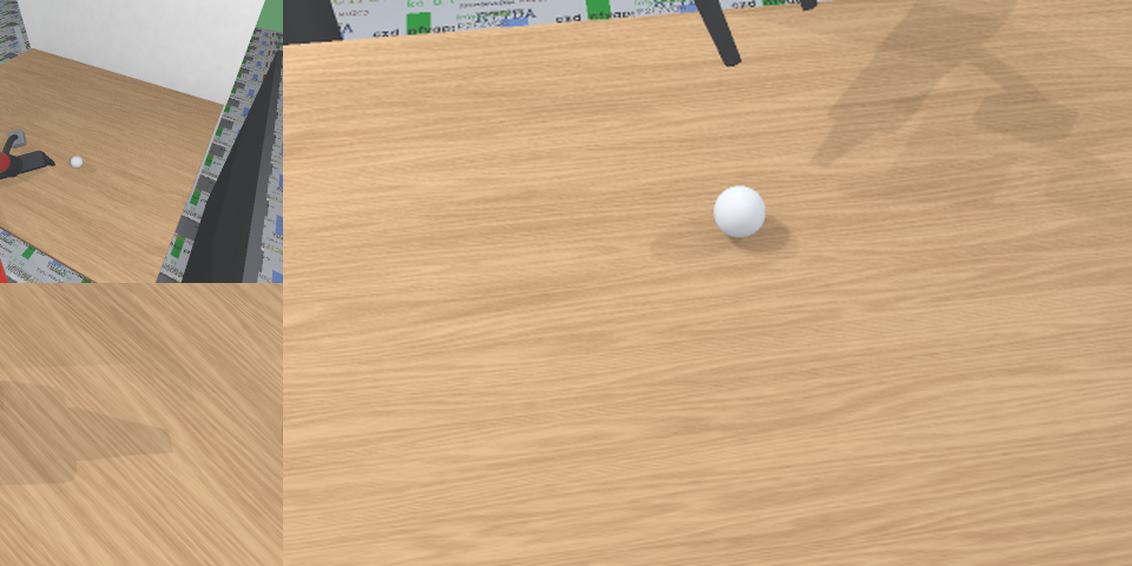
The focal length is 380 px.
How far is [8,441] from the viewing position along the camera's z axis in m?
0.229

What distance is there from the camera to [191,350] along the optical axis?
0.257m

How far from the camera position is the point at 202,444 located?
0.763 ft

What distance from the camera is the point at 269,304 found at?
0.274 meters

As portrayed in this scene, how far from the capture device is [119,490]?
0.725 feet

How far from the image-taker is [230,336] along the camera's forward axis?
0.262 metres

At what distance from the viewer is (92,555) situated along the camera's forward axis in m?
0.208

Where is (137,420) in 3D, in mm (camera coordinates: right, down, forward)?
(-2, -2, 237)

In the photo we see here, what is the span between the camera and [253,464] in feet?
0.753

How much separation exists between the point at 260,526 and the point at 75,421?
128 mm

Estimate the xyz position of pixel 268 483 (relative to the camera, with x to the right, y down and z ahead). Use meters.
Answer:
(0.078, 0.036, 0.225)

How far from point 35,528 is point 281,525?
5.55 inches

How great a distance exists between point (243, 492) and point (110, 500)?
0.262 feet

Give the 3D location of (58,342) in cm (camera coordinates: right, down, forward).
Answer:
(-5.5, -5.4, 25.4)

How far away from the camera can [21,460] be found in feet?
0.739
